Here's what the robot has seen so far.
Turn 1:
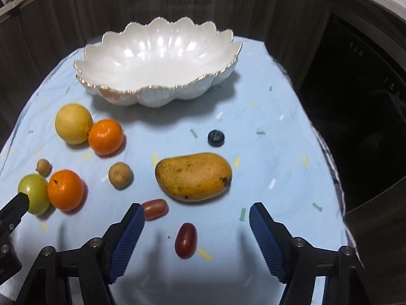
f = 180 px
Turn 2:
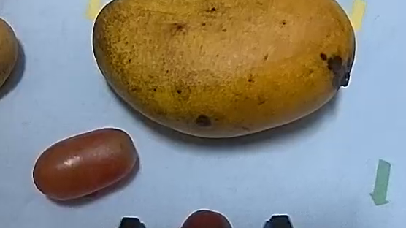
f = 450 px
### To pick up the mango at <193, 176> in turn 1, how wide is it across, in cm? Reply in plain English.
I'd put it at 4.6 cm.

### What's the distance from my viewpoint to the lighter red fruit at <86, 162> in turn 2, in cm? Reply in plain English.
Its depth is about 12.1 cm.

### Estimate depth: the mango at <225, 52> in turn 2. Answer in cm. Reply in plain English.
It's about 11.4 cm away.

